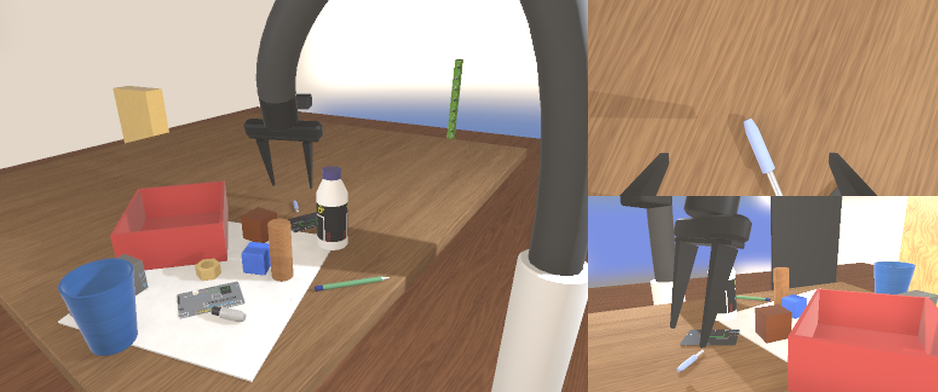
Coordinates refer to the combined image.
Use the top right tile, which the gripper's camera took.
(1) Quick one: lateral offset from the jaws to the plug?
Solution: 0.7 cm to the right
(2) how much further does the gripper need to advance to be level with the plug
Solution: 3.2 cm
